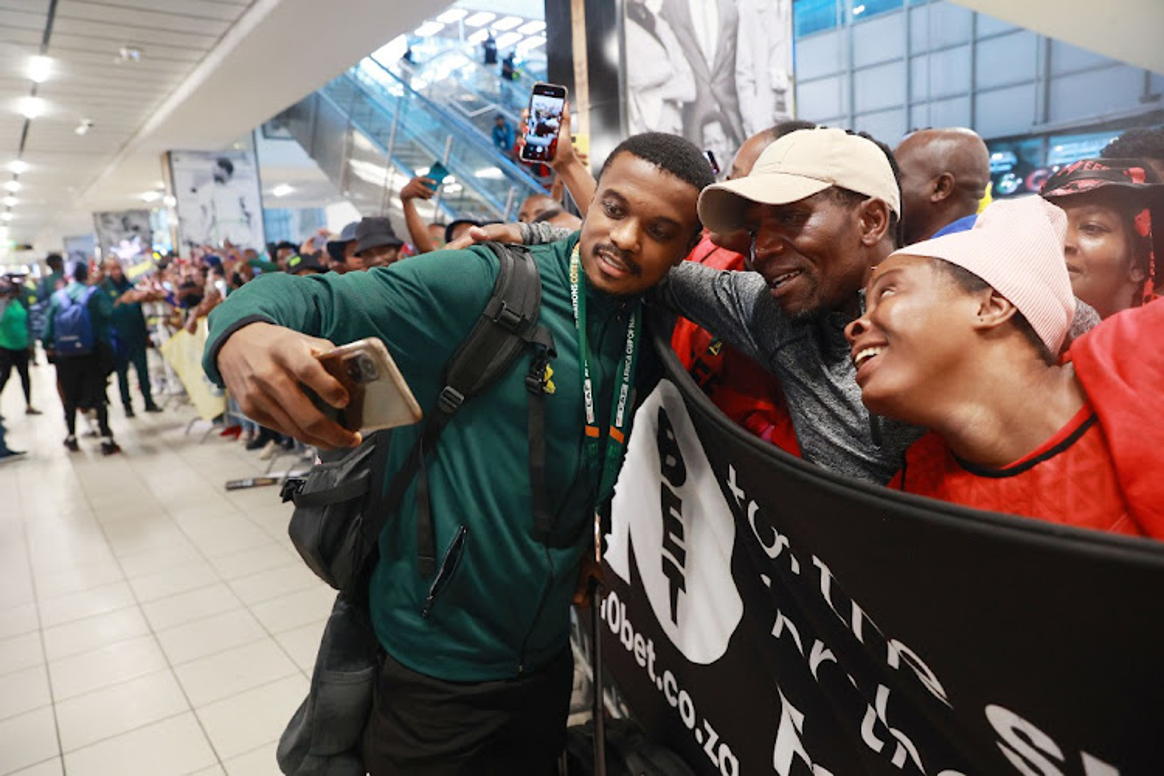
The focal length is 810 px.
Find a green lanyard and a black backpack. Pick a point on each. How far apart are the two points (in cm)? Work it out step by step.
Green lanyard: pixel (588, 385), depth: about 120.0 cm
Black backpack: pixel (360, 472), depth: about 125.9 cm
Gap in the image plane: about 38.1 cm
Depth gap = 125.9 - 120.0 = 5.9 cm
Total distance = sqrt(gap in the image plane^2 + depth gap^2) = sqrt(38.1^2 + 5.9^2) = 38.6 cm
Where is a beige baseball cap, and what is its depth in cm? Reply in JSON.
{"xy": [803, 176], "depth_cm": 104.3}
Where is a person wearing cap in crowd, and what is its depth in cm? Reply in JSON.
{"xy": [795, 283], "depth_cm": 103.4}
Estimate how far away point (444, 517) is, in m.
1.209
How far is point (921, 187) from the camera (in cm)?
165.3
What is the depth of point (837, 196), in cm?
104.6
